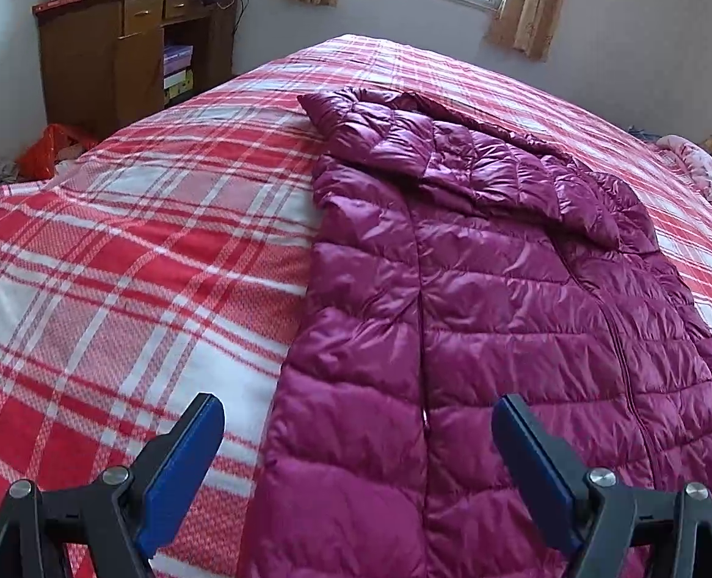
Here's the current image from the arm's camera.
Operator: What's the camera's distance to pixel (237, 481) (inches)?
Robot: 5.0 inches
Operator: Work out whether pixel (83, 116) or pixel (238, 200) is the more distant one.
Robot: pixel (83, 116)
Operator: Pixel (654, 288) — depth (inches)?
Robot: 11.2 inches
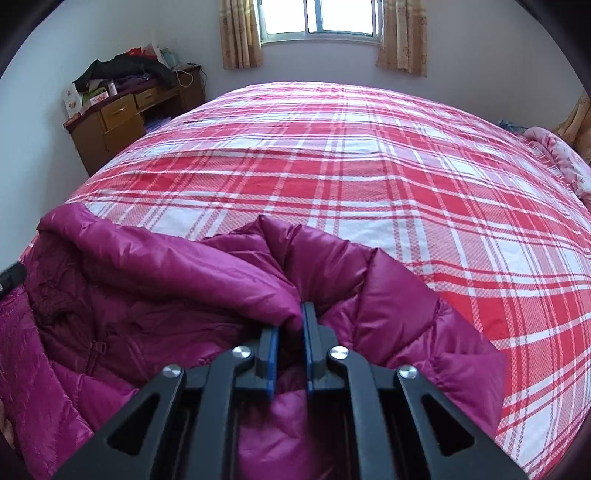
Operator: What's the camera's distance to pixel (331, 427) (inches)?
Robot: 2.6 inches
Operator: Work out whether pixel (264, 78) or pixel (224, 366) is the more distant one.
Robot: pixel (264, 78)
Operator: Pixel (244, 367) — depth (inches)?
Robot: 2.8 inches
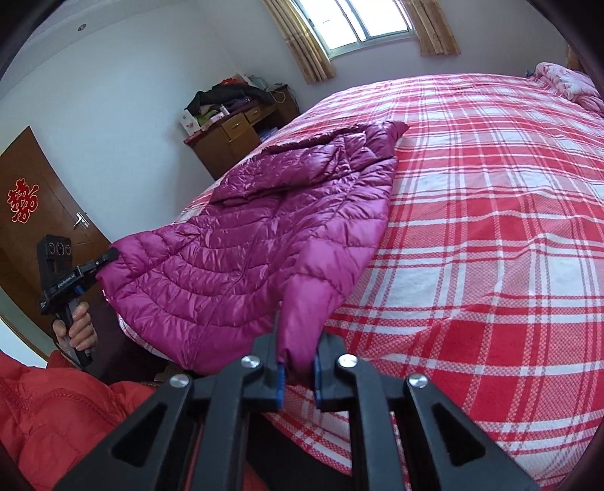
Operator: What's the camera's distance to pixel (389, 340) (inches)?
Robot: 6.5 inches
Operator: Work out whether pixel (158, 170) or pixel (427, 193) is the more distant one.
Robot: pixel (158, 170)
Operator: Pixel (136, 166) — depth (inches)?
Robot: 63.1 inches
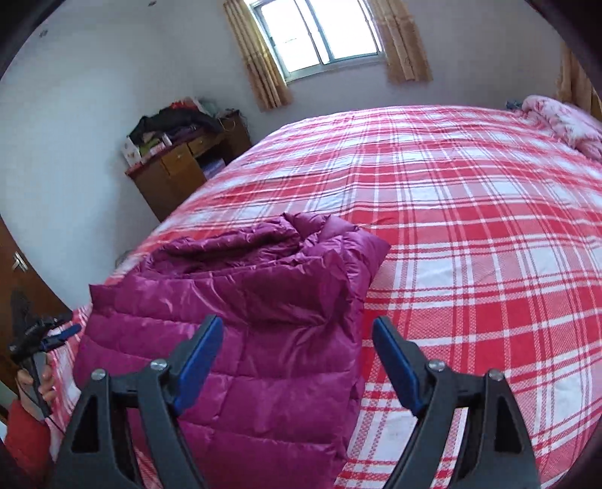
Operator: What's the camera's distance to pixel (169, 256) (inches)?
Robot: 14.8 inches
Operator: Work out whether pixel (437, 220) or pixel (365, 95) is the more distant one.
Robot: pixel (365, 95)
Operator: Pixel (478, 189) — depth (inches)?
Robot: 11.2 inches
